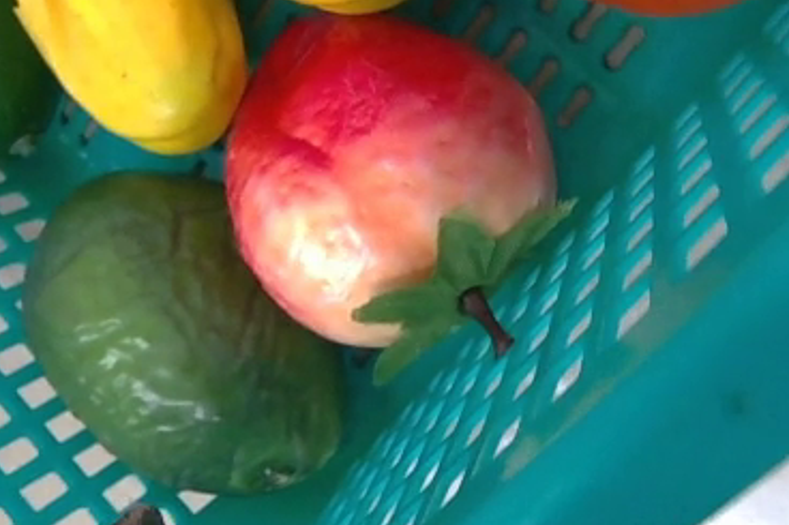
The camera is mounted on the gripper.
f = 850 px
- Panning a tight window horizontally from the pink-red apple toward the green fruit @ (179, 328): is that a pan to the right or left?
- Left
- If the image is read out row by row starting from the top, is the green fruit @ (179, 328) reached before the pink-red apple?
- No
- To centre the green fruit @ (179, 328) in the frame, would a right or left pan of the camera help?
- Left
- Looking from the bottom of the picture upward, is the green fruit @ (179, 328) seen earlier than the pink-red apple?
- Yes
